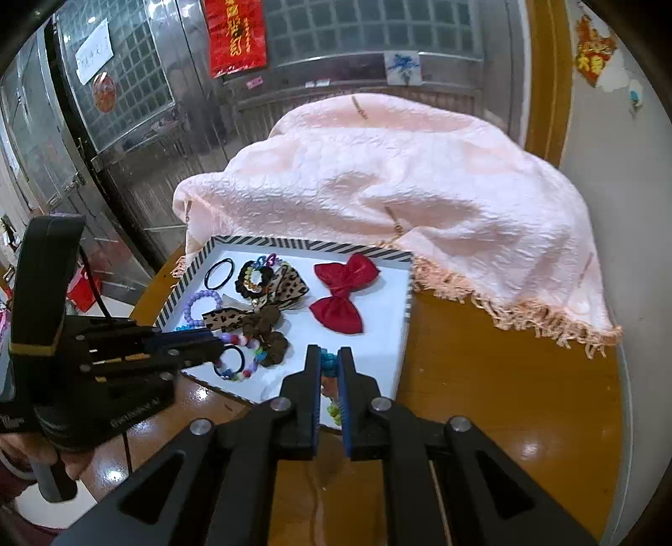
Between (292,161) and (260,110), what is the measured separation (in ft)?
1.068

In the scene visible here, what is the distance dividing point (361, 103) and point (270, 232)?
319 millimetres

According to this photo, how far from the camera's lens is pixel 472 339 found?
0.269 metres

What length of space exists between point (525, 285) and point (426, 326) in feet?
0.474

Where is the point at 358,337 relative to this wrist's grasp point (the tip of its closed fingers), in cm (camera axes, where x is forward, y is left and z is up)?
(16.5, -3.8, -2.3)

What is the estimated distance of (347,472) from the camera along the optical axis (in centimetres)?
20.3

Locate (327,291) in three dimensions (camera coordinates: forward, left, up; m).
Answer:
(0.342, -0.004, -0.006)

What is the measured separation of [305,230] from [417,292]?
0.677ft

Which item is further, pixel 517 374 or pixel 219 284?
pixel 219 284

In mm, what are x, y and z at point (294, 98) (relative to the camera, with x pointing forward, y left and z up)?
(500, 74, 460)

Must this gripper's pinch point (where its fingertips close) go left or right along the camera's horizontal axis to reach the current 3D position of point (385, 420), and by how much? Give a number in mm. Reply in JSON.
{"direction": "right", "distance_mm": 18}

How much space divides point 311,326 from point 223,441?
250mm

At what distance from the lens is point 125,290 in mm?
1736

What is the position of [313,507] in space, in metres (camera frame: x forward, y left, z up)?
(0.182, 0.012, -0.214)

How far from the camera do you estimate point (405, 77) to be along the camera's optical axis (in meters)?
0.397

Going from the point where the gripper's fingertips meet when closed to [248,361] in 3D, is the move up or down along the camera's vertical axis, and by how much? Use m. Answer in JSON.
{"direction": "down", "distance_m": 0.055}

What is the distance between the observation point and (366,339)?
29.2 cm

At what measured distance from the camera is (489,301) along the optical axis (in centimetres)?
29.1

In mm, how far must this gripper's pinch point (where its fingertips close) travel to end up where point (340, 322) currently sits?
169

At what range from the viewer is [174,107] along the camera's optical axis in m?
0.546

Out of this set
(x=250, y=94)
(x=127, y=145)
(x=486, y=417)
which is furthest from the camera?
(x=127, y=145)

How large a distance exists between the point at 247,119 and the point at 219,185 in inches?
13.21

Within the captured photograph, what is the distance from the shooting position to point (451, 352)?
26.5 centimetres

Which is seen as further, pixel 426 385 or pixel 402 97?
pixel 402 97

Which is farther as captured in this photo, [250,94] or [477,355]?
[250,94]

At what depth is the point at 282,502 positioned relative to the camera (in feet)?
0.615

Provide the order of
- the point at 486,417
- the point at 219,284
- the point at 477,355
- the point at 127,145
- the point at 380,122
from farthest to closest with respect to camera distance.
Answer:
the point at 127,145, the point at 380,122, the point at 219,284, the point at 477,355, the point at 486,417
